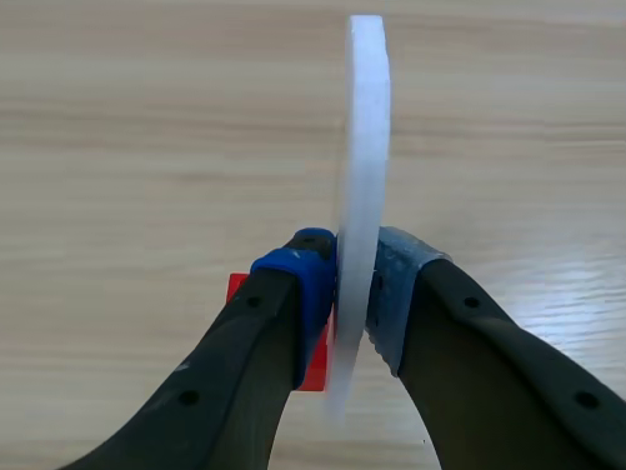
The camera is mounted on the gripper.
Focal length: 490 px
[request] Which is the more distant of the disc at pixel (366, 133) and the spot at (131, 235)?
[A] the spot at (131, 235) [B] the disc at pixel (366, 133)
[reply] [A]
[request] How much distance separates the camera from the spot at (446, 130)?
[A] 0.48 m [B] 0.29 m
[reply] [B]
[request] From where this photo was taken, how far away is the spot at (300, 38)?
[A] 0.18 m [B] 0.34 m
[reply] [B]
[request] Does the spot at (391, 295) lie beyond 0.3 m of the camera?
[A] No [B] Yes
[reply] [A]
[request] Let me know the depth of the spot at (285, 6).
[A] 0.56 m [B] 0.87 m [C] 0.24 m [D] 0.36 m
[reply] [D]
